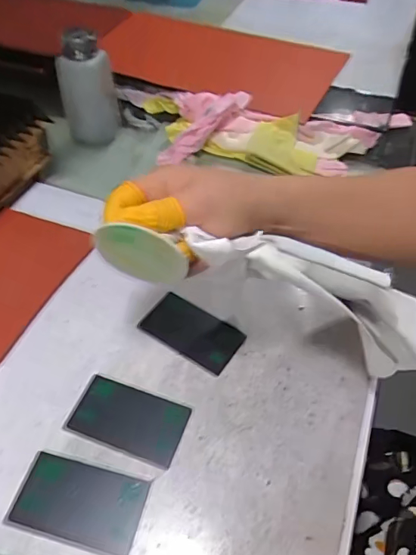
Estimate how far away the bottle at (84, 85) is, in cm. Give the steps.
Edge pixels: (74, 26), (98, 145)
Physical size ~ 14.5 cm
Size in the image = sqrt((98 - 74)**2 + (145 - 26)**2) = 121 px
Focal length ~ 440 px
Depth = focal length * physical size / size in the image = 440 * 14.5 / 121 = 52.7 cm
